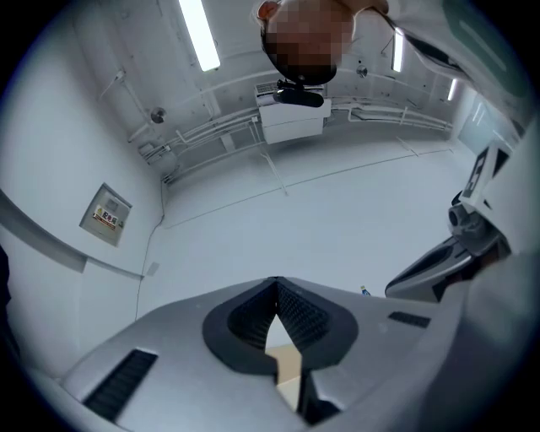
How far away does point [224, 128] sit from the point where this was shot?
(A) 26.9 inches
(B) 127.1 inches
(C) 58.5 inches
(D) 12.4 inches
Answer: (C)
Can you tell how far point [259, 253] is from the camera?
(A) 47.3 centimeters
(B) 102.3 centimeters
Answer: (B)
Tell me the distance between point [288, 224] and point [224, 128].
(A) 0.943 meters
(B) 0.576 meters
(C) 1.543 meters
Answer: (C)
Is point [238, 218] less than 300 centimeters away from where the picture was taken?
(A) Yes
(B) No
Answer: (A)
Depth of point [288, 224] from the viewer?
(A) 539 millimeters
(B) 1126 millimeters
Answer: (B)
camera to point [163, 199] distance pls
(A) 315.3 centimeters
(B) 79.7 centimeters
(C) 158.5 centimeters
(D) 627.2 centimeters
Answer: (C)
